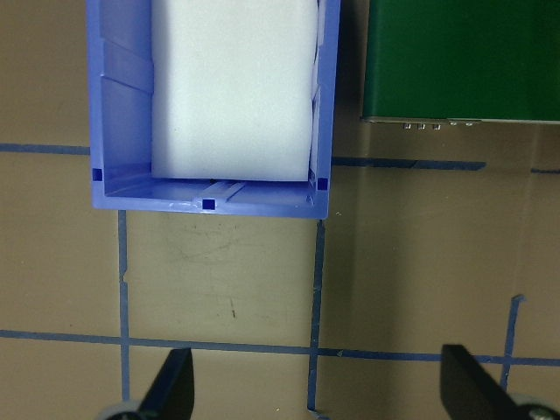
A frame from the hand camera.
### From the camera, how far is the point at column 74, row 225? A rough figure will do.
49 centimetres.

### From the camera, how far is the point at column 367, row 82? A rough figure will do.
39 centimetres.

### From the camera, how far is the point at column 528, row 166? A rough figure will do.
46 centimetres.

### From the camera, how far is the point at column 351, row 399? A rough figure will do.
51 centimetres.

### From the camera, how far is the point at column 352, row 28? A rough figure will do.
44 centimetres.

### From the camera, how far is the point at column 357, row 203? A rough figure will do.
47 centimetres.

